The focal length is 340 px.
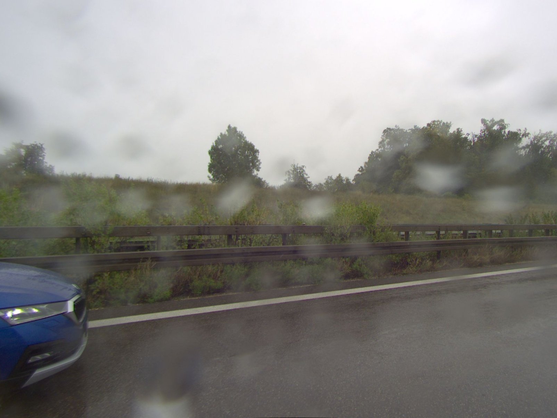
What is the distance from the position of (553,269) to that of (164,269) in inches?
398

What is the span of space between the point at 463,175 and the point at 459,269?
234ft

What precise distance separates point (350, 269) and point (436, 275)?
6.74 feet

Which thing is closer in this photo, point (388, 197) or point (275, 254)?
point (275, 254)

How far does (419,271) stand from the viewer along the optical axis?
8589 millimetres

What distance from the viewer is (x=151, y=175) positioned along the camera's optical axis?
36.9 m

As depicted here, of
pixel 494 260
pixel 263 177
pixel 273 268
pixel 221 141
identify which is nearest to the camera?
pixel 273 268

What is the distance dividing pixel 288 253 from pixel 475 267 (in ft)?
18.3

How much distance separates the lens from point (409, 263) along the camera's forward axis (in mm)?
8896

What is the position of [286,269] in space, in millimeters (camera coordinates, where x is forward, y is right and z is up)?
(7148, 176, -1216)

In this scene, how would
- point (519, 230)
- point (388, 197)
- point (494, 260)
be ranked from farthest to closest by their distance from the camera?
point (388, 197)
point (519, 230)
point (494, 260)

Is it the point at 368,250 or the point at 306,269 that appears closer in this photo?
the point at 306,269

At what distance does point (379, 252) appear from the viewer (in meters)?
8.92

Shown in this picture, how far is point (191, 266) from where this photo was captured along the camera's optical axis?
21.9 ft

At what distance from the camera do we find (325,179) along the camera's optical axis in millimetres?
49042

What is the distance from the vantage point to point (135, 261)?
602 centimetres

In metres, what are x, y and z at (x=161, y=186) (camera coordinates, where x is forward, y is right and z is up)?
(35.79, -11.91, 2.16)

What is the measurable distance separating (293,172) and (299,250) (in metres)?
68.3

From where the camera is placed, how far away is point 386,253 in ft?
28.8

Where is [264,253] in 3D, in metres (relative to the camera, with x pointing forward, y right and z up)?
(7.22, -0.28, -0.90)

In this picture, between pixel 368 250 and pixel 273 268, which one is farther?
pixel 368 250

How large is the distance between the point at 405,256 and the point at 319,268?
305 centimetres

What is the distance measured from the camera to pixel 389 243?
29.0ft
